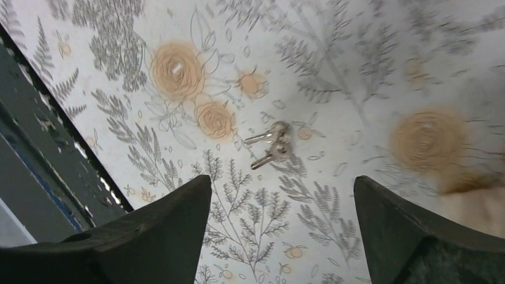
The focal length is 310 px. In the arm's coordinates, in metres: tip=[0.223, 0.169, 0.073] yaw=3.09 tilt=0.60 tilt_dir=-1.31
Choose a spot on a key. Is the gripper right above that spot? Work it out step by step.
Key: at (280, 152)
Going straight down, the gripper lands at: (303, 143)
Gap right in the picture ≈ -0.016 m
Gap up in the picture ≈ -0.008 m
Picture right, in the arm's axes = (cos(yaw), sin(yaw)) = (cos(3.09), sin(3.09)) = (-0.999, 0.052)
Picture up, in the arm's axes = (-sin(yaw), cos(yaw)) = (-0.052, -0.999)
Move = gap right · picture right + gap up · picture up = -0.016 · (-0.999, 0.052) + (-0.008) · (-0.052, -0.999) = (0.016, 0.007) m
New position = tip + move = (0.223, 0.169) + (0.016, 0.007) = (0.239, 0.176) m
Length of the move = √(0.016² + 0.007²) = 0.017 m
Lined up (within 0.02 m)? 0.017 < 0.02, so yes
